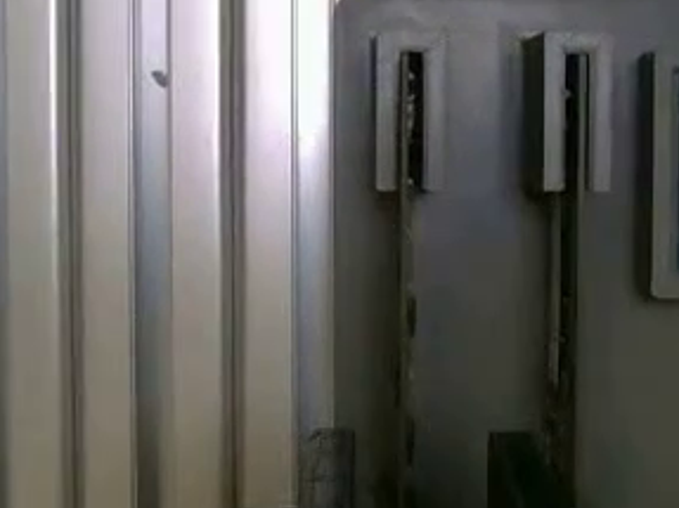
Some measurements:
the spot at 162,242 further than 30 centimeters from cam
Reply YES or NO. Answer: NO
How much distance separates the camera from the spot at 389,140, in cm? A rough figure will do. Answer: 21 centimeters
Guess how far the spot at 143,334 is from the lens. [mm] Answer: 233 millimeters
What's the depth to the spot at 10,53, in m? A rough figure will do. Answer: 0.22 meters
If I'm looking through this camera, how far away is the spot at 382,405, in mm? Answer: 229 millimeters
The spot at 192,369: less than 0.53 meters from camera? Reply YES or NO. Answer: YES
